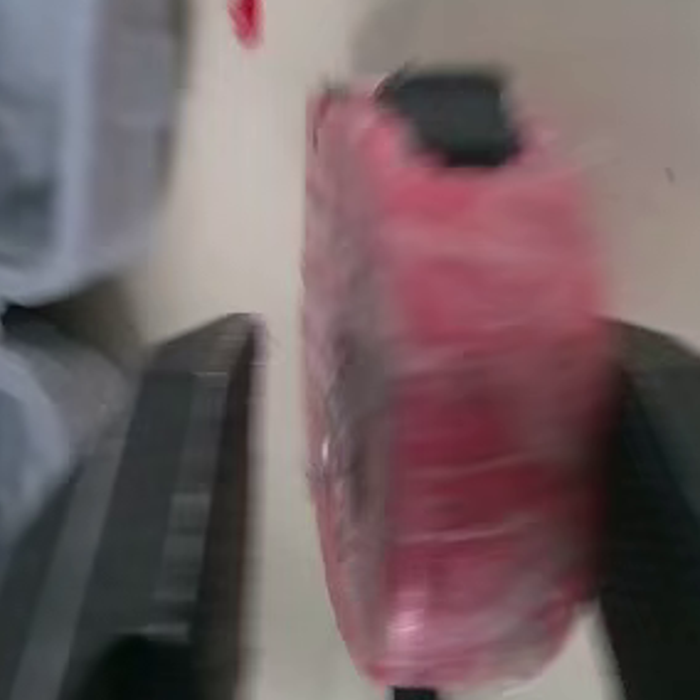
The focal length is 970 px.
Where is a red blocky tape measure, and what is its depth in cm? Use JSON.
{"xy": [454, 388], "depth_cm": 7.4}
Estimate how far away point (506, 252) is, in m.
0.076
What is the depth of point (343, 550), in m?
0.091
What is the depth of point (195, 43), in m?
0.139
